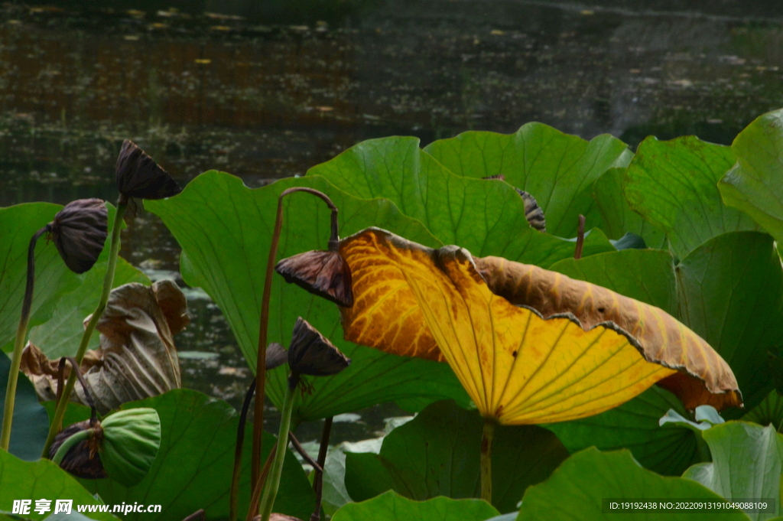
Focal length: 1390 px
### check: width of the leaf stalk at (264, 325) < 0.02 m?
yes

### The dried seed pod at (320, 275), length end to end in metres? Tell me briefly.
0.08 m.

